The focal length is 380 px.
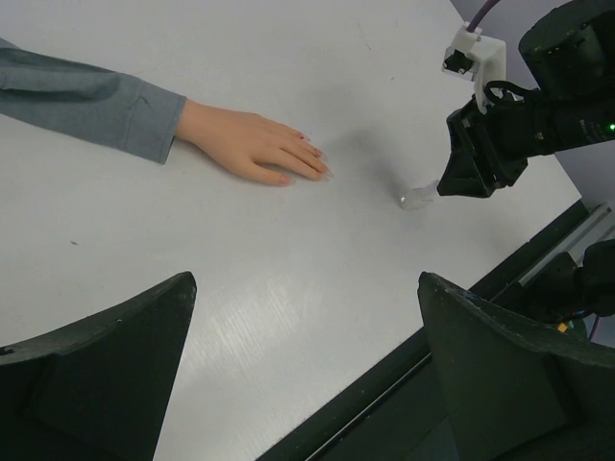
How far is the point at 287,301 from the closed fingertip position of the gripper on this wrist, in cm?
28.9

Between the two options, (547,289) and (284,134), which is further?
(547,289)

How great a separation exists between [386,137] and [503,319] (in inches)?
20.09

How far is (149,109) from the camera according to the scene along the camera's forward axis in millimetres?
385

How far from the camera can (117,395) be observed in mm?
90

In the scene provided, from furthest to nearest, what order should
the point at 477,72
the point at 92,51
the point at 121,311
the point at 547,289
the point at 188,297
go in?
the point at 547,289, the point at 92,51, the point at 477,72, the point at 188,297, the point at 121,311

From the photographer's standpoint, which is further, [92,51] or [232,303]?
[92,51]

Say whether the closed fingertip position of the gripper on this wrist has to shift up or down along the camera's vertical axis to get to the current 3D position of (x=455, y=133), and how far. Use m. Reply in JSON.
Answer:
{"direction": "up", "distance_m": 0.126}

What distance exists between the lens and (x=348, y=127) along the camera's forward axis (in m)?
0.55

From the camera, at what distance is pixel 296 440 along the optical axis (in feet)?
1.27

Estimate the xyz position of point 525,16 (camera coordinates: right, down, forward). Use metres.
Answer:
(0.417, -0.424, 0.721)

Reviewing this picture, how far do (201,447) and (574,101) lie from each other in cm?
45.3

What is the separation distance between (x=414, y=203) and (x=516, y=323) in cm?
45.7

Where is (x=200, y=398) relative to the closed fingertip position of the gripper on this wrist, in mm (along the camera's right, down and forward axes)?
(-105, 141, 217)

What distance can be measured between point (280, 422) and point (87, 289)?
0.23 m

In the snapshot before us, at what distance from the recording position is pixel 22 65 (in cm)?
35.3

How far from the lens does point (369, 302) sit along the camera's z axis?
0.47 meters

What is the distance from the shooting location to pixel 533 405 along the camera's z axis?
0.239 feet

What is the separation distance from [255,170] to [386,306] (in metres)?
0.23

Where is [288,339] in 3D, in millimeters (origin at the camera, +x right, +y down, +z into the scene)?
(-23, 114, 418)

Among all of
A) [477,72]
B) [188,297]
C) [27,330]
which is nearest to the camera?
[188,297]

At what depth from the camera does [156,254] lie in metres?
0.39

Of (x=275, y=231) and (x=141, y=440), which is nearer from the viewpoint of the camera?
(x=141, y=440)

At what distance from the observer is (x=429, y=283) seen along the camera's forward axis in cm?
13.7

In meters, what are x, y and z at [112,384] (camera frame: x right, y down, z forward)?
(-0.046, 0.035, 0.088)

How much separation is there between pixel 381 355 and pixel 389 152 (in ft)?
0.97

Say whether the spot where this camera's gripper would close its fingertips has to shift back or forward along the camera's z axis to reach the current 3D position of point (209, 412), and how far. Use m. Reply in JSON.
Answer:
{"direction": "forward", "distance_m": 0.216}
